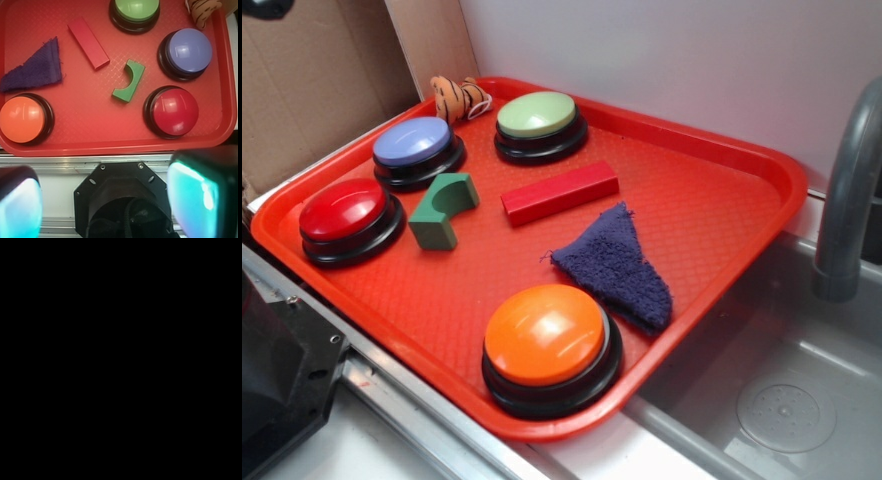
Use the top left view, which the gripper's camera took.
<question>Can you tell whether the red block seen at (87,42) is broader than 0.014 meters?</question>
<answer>Yes</answer>
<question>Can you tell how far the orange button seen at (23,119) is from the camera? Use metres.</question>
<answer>~0.25 meters</answer>
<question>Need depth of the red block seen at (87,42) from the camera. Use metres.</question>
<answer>~0.28 meters</answer>
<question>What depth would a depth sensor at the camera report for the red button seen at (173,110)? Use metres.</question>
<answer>~0.25 meters</answer>
